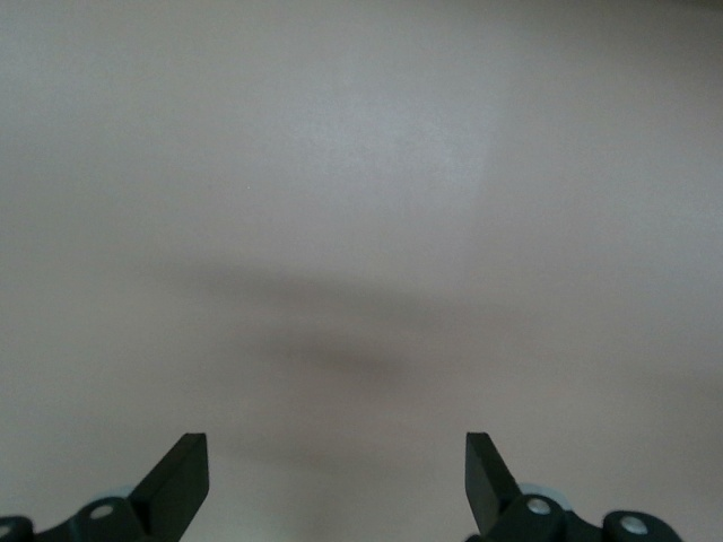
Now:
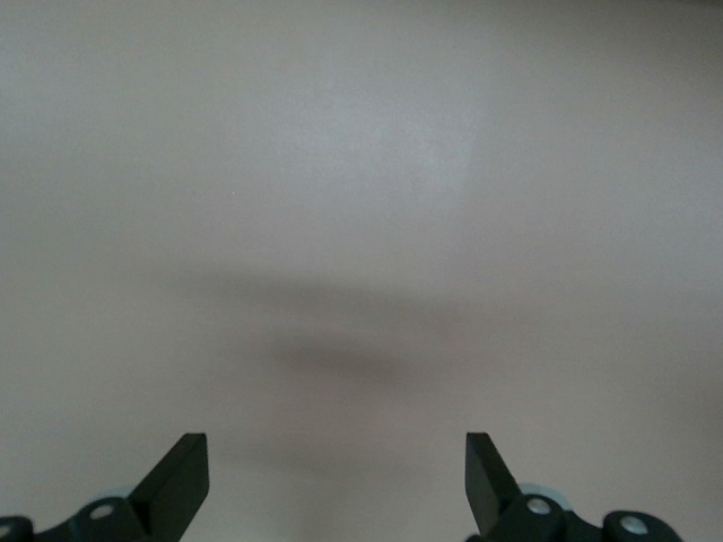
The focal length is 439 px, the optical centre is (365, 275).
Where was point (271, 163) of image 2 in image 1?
[288, 158]
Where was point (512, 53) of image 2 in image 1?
[531, 56]
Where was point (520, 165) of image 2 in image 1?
[535, 168]
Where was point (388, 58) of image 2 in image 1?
[407, 57]
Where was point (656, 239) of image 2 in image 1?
[668, 246]
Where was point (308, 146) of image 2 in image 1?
[325, 142]
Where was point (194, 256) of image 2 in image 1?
[208, 249]
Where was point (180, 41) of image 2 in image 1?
[200, 33]
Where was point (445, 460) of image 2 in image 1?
[451, 458]
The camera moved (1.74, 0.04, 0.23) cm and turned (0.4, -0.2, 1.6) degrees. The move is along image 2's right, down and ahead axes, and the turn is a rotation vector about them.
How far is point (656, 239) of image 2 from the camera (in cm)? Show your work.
Same point in image 1: (668, 246)
Lens distortion: small
Without the rotation = (668, 246) rotated by (-0.4, 0.2, -1.6) degrees = (669, 241)
Parallax in x = 669 - 656 = 13 px
Pixels from centre = 669 - 365 = 304 px
Depth = (focal length · move right - pixels from centre · move ahead) / parallax = (439 · 1.74 - 304 · 0.23) / 13 = (763.86 - 69.92) / 13 = 693.94 / 13 = 53.4 cm
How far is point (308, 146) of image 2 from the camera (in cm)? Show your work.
Same point in image 1: (325, 142)
Lens distortion: small
Without the rotation = (325, 142) rotated by (-0.4, 0.2, -1.6) degrees = (323, 147)
Parallax in x = 323 - 308 = 15 px
Pixels from centre = 323 - 365 = -42 px
Depth = (focal length · move right - pixels from centre · move ahead) / parallax = (439 · 1.74 - (-42) · 0.23) / 15 = (763.86 - (-9.66)) / 15 = 773.52 / 15 = 51.6 cm
